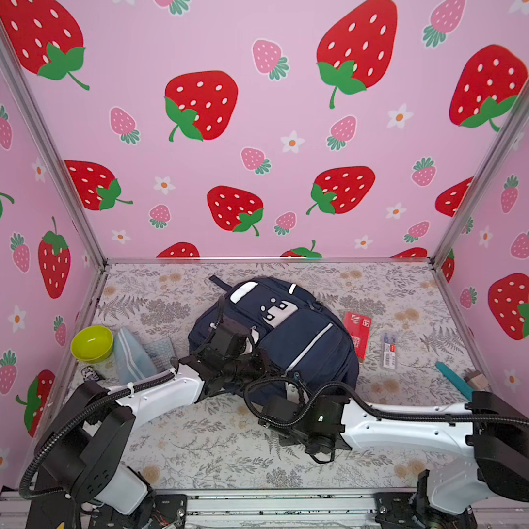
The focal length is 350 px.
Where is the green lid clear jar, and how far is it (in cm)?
(101, 344), 97.8 cm
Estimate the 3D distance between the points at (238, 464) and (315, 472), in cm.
17.9
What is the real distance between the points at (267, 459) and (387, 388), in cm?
37.0
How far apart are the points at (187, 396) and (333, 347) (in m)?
0.43
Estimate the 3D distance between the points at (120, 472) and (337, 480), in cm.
49.0
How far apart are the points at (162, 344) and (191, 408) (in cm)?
20.6
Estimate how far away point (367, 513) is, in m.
0.77
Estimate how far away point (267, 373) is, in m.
0.76
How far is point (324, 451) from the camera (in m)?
0.56
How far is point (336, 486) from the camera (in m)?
0.79
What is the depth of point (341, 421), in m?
0.55
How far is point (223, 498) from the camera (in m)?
0.79
